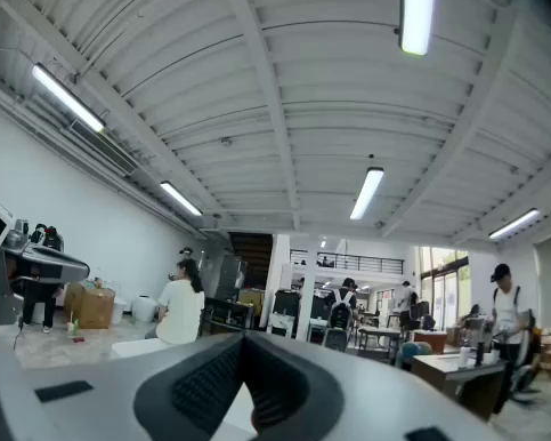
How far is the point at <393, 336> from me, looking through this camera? 8.3 ft
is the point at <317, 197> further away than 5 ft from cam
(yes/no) yes
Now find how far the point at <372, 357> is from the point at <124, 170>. 18.0 ft
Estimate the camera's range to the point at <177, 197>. 8.8 ft
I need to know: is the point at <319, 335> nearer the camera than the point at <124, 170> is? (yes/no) no
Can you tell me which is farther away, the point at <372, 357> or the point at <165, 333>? the point at <372, 357>
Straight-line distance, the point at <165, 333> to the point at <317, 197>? 9.2 ft
